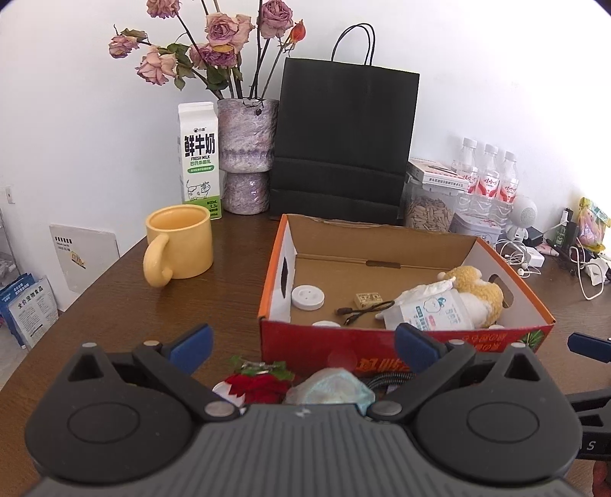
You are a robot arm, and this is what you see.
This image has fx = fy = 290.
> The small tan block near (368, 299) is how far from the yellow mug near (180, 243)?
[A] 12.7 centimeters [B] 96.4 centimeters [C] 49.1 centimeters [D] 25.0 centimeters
[D] 25.0 centimeters
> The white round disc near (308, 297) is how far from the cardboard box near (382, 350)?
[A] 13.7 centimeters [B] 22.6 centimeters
[A] 13.7 centimeters
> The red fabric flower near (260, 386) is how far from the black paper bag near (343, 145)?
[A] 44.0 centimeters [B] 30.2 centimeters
[A] 44.0 centimeters
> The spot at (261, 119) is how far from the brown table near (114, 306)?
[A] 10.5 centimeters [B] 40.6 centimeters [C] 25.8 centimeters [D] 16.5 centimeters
[B] 40.6 centimeters
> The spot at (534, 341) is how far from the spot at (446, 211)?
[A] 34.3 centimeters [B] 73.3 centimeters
[A] 34.3 centimeters
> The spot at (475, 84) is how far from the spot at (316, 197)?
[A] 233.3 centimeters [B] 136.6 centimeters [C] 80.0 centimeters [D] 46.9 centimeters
[D] 46.9 centimeters
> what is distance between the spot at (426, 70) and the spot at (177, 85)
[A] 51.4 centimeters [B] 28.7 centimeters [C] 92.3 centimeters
[A] 51.4 centimeters
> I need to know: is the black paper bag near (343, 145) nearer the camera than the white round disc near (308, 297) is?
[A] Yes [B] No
[B] No
